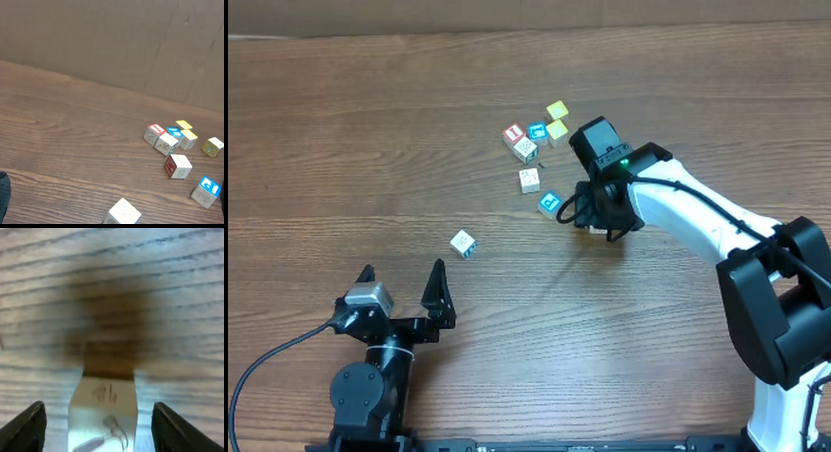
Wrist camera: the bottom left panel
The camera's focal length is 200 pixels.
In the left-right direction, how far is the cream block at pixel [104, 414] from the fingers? right by 0.1 inches
